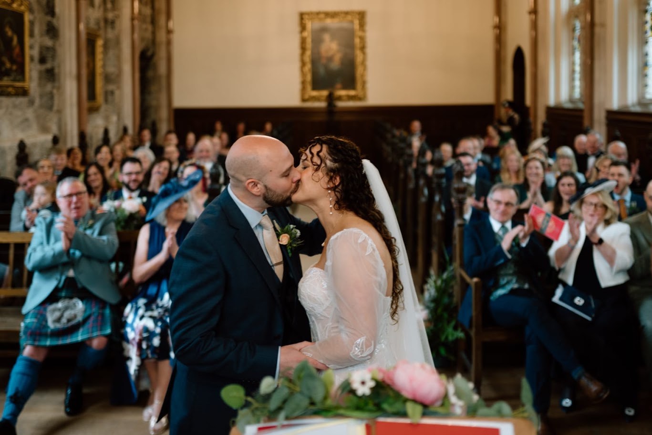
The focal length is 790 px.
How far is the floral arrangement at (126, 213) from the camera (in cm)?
618.0
